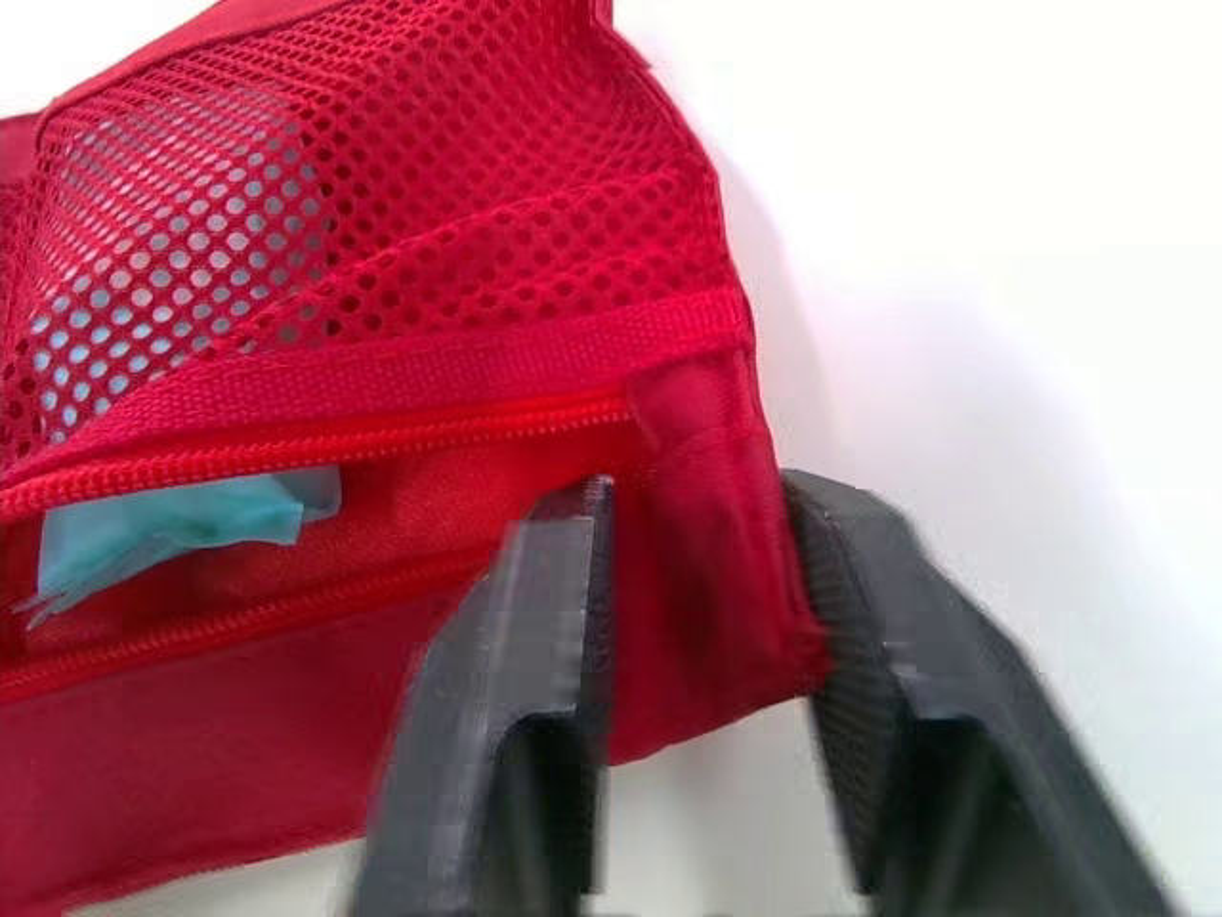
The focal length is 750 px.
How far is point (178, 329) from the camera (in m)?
0.111
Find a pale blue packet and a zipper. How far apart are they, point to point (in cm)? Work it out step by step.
Pale blue packet: pixel (174, 537), depth ≈ 10.8 cm
Zipper: pixel (327, 449), depth ≈ 9.5 cm
Difference in the image plane ≈ 3.0 cm
Depth difference = 10.8 - 9.5 = 1.3 cm
Distance = √(difference in the image plane² + depth difference²) = √(3.0² + 1.3²) = 3.3 cm
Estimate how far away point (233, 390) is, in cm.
9.7
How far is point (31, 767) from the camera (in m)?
0.103
